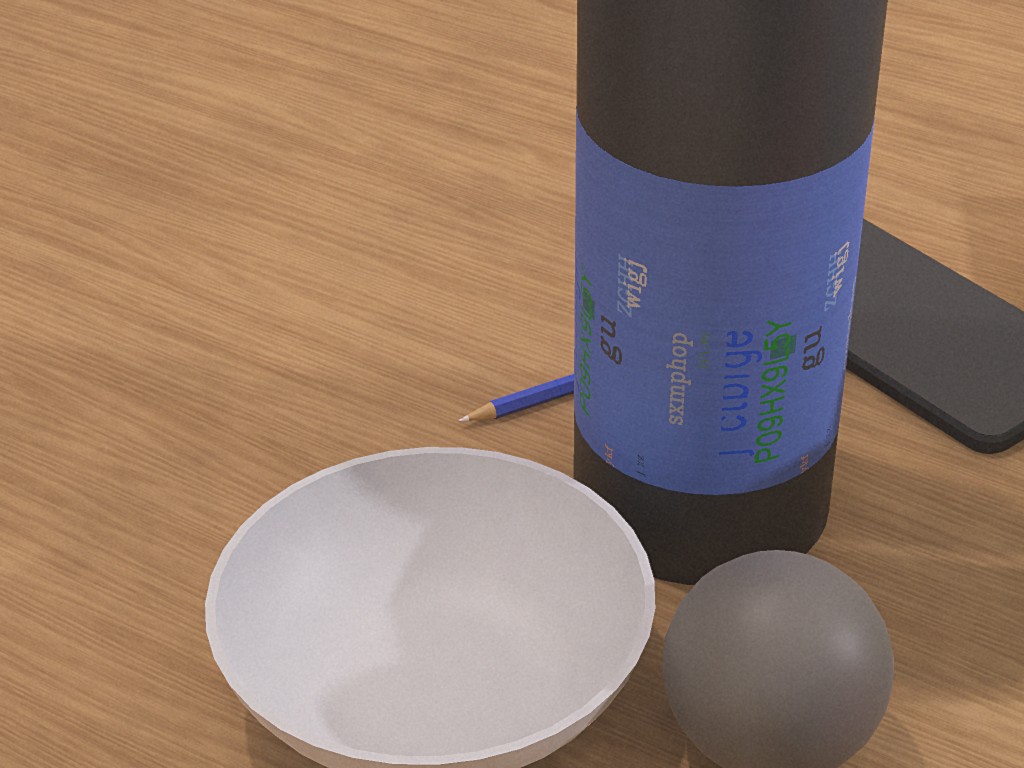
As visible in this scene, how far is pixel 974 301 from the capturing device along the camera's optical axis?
2.495ft

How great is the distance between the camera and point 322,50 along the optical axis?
93.8 cm

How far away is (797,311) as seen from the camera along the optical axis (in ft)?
1.935

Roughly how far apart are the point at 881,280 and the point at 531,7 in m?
0.278

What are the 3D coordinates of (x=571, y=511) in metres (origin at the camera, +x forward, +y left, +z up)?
(0.633, -0.019, -0.041)

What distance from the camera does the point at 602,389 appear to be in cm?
62.5

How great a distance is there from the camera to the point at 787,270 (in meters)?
0.578

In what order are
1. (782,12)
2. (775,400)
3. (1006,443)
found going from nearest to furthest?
(782,12) < (775,400) < (1006,443)

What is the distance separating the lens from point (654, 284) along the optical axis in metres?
0.584

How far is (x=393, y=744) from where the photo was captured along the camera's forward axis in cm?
59.6

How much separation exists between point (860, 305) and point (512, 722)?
0.804 feet

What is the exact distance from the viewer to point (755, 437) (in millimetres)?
615

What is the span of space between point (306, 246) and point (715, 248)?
28.0 centimetres

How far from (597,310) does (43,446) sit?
225 millimetres

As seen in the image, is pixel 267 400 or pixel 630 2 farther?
pixel 267 400

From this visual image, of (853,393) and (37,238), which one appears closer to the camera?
(853,393)

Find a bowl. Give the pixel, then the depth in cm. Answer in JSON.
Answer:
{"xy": [430, 610], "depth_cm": 64.0}

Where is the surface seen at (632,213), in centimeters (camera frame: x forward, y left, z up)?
(57.5, -3.5, 4.9)
